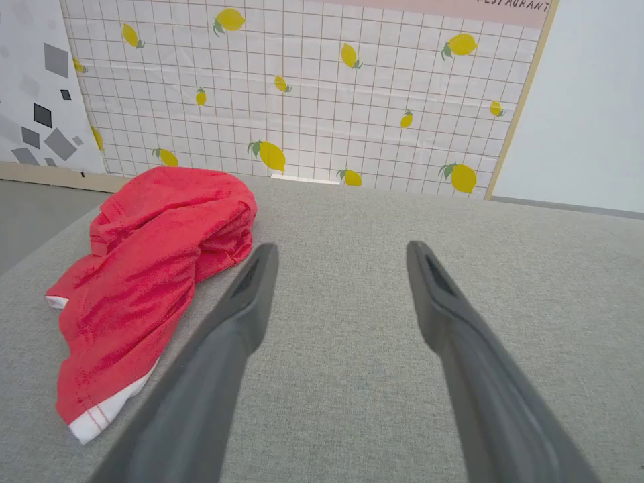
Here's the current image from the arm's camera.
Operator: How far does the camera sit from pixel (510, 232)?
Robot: 16.6 in.
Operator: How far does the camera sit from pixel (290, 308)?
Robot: 11.5 in.
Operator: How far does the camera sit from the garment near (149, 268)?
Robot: 10.3 in.
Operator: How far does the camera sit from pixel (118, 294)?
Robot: 9.9 in.
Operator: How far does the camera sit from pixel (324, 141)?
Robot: 39.1 in.
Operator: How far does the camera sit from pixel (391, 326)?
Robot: 11.0 in.
